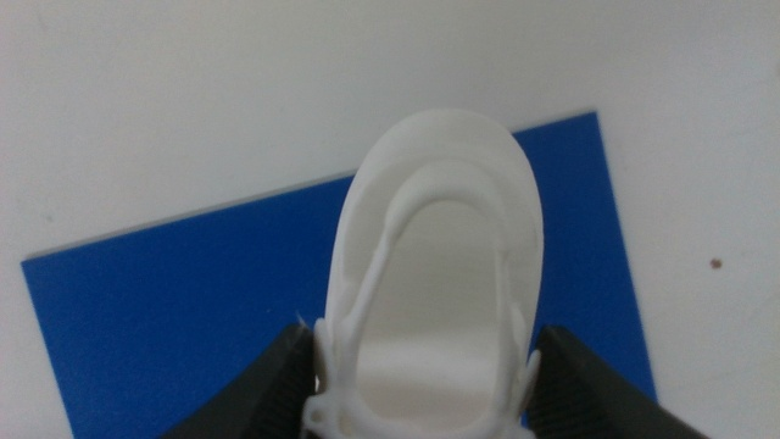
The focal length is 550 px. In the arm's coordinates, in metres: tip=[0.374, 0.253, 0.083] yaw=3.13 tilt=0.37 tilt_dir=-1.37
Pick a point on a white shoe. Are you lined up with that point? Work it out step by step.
White shoe: pixel (427, 376)
Spot straight below the gripper: (416, 364)
Error right in the picture ≈ 0.003 m
Error up in the picture ≈ -0.003 m
Picture right, in the arm's axes = (cos(yaw), sin(yaw)) = (cos(3.13), sin(3.13)) = (-1.000, 0.012)
Picture up, in the arm's axes = (-sin(yaw), cos(yaw)) = (-0.012, -1.000)
Move = error right × picture right + error up × picture up = 0.003 × (-1.000, 0.012) + (-0.003) × (-0.012, -1.000) = (-0.003, 0.003) m
Goal = tip + move = (0.374, 0.253) + (-0.003, 0.003) = (0.371, 0.256) m
Distance to move = √((-0.003)² + 0.003²) = 0.004 m
Lined up (within 0.02 m)? 0.004 < 0.02, so yes
